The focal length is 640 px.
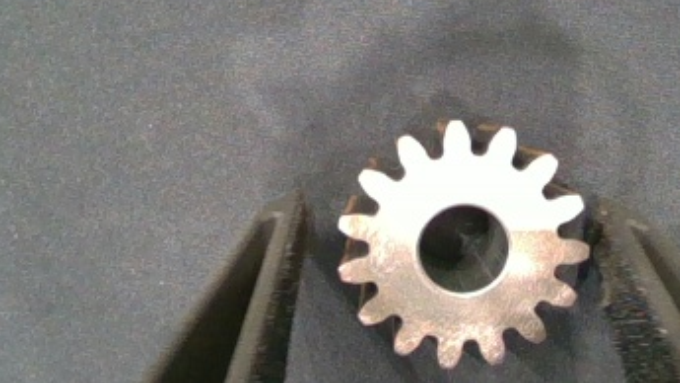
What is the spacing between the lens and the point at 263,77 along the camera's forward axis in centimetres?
12.4

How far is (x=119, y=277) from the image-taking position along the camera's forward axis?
5.15 inches

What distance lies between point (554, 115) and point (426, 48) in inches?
1.09

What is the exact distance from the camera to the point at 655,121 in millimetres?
120

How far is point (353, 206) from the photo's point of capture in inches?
4.48

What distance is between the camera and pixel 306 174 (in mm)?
125

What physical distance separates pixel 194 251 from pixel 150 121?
0.086 feet

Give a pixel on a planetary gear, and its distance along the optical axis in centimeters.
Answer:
(462, 245), 12.2 centimeters

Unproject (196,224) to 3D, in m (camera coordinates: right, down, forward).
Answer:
(-0.028, 0.007, 0.128)

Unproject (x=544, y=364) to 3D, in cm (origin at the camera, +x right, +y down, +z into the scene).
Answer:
(4.3, 3.6, 12.9)

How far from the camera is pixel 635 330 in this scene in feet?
0.30

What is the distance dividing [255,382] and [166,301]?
2.23 inches

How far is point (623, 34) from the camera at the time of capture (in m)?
0.12

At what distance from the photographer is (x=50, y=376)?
0.442 ft

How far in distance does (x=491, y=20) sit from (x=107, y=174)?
7.9 centimetres
